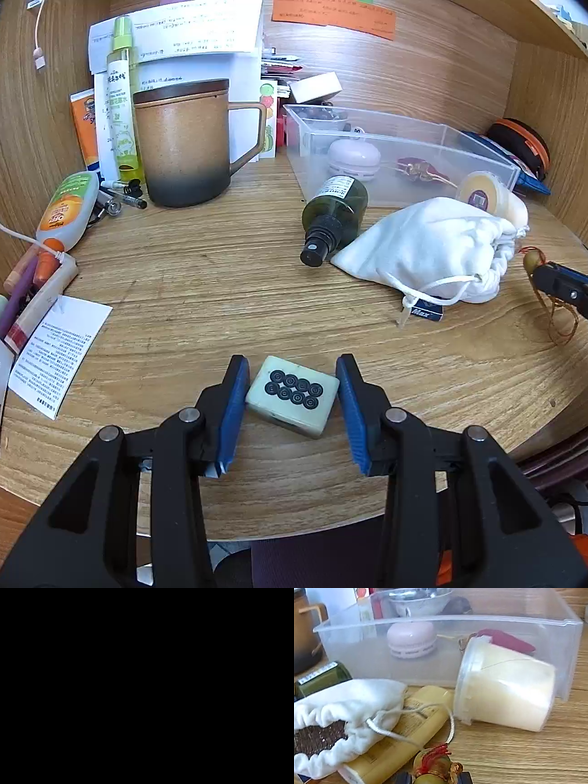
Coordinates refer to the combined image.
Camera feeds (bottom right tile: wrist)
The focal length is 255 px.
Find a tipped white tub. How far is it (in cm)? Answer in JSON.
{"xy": [505, 688], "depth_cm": 16.1}
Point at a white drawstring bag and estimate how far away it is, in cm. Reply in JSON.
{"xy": [336, 724], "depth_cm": 14.1}
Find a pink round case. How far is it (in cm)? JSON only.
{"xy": [411, 638], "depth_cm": 22.0}
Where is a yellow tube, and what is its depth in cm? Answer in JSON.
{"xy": [394, 749], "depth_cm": 16.1}
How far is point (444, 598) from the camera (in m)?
0.334
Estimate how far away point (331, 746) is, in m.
0.139
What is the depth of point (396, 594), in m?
0.347
